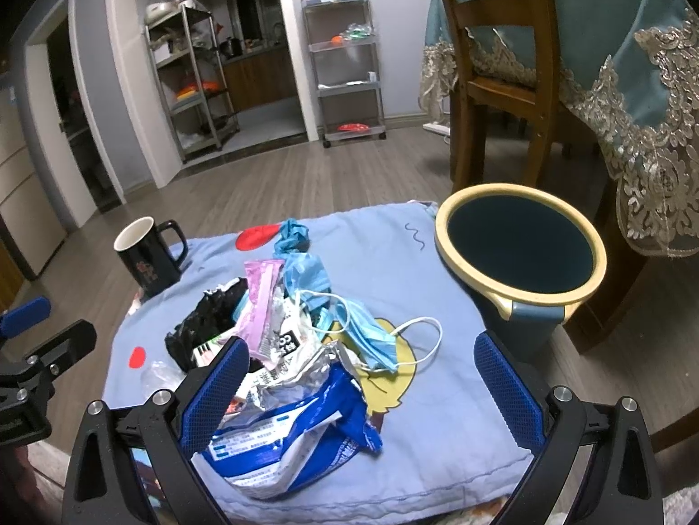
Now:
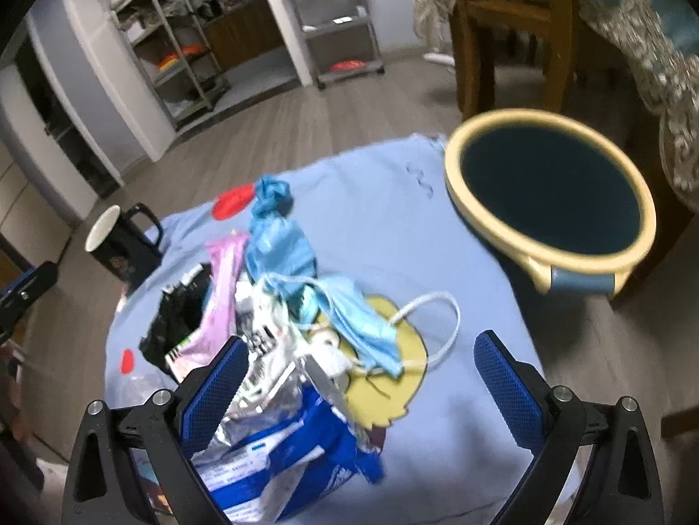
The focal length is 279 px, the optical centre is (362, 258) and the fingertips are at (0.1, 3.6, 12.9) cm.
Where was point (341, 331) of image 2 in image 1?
[352, 337]
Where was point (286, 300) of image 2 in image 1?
[309, 312]
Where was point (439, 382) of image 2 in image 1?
[425, 382]
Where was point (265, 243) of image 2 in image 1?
[301, 267]
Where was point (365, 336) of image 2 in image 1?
[371, 341]
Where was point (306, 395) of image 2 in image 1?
[332, 372]
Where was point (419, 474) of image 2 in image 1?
[412, 451]
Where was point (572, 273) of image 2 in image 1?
[529, 305]
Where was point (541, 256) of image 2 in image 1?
[505, 293]
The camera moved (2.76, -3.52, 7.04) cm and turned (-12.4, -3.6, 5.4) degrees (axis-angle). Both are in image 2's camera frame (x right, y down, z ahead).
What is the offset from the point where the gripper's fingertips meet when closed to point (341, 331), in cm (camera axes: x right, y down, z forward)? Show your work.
Same point in image 1: (352, 337)
Lens distortion: small
Corrected for the turn = (352, 337) rotated by (12.4, 3.6, -5.4) degrees = (374, 274)
Disparity in y = 274 - 331 = -57 px
Pixels from centre = 274 - 258 = 16 px
Depth = (focal length * move down - pixels from centre * move ahead) / disparity = (279 * (-3.52) - 16 * 7.04) / (-57) = (-982.08 - 112.64) / (-57) = -1094.72 / (-57) = 19.2 cm
Right of the camera ≈ -1.5 cm
Down from the camera ≈ 5.2 cm
Offset = (right, down, depth) - fingertips = (-1.5, 5.2, 19.2) - (0.1, 3.6, 12.9) = (-1.6, 1.6, 6.3) cm
Between the fingers? no
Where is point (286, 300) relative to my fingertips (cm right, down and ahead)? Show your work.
Same point in image 1: (309, 312)
Lens distortion: small
Corrected for the turn = (309, 312) rotated by (12.4, 3.6, -5.4) degrees = (330, 255)
Disparity in y = 255 - 300 = -45 px
Pixels from centre = 255 - 258 = -3 px
Depth = (focal length * move down - pixels from centre * move ahead) / disparity = (279 * (-3.52) - (-3) * 7.04) / (-45) = (-982.08 - (-21.12)) / (-45) = -960.96 / (-45) = 21.4 cm
Right of the camera ≈ -6.0 cm
Down from the camera ≈ 3.3 cm
Offset = (right, down, depth) - fingertips = (-6.0, 3.3, 21.4) - (0.1, 3.6, 12.9) = (-6.1, -0.3, 8.5) cm
Between the fingers? no
